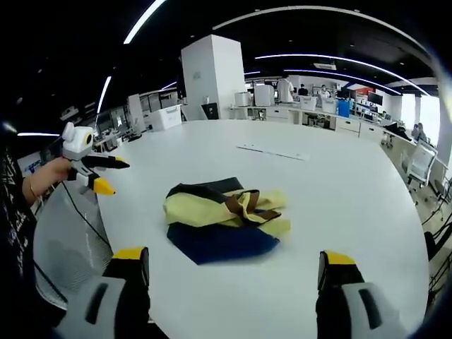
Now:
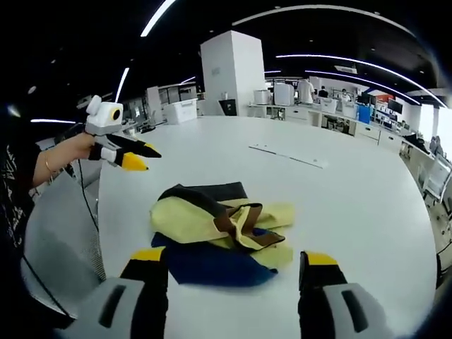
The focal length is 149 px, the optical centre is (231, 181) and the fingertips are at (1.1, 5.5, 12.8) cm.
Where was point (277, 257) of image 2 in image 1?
[278, 228]
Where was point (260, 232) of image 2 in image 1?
[261, 211]
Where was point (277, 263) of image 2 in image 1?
[279, 233]
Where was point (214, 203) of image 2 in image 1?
[219, 194]
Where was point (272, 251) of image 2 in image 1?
[274, 223]
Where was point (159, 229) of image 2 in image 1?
[178, 218]
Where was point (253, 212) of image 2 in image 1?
[253, 196]
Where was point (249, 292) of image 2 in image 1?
[260, 260]
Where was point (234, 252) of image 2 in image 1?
[243, 228]
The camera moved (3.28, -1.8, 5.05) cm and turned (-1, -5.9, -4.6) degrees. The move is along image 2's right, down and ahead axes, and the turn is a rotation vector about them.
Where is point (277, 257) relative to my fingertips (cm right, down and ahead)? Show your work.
In image 1: (278, 228)
Lens distortion: too large to triangulate
Depth: about 15.8 cm
Right of the camera: about 5.6 cm
Down from the camera: about 9.2 cm
Offset = (right, down, depth) - fingertips = (5.6, 9.2, 15.8) - (1.1, 5.5, 12.8) = (4.5, 3.7, 3.0) cm
If I closed now, would that point be between the fingertips? no
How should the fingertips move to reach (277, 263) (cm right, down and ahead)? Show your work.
In image 1: (279, 233)
Lens distortion: too large to triangulate
Depth: about 15.5 cm
Right of the camera: about 5.6 cm
Down from the camera: about 10.0 cm
Offset = (right, down, depth) - fingertips = (5.6, 10.0, 15.5) - (1.1, 5.5, 12.8) = (4.5, 4.5, 2.7) cm
If I closed now, would that point be between the fingertips? no
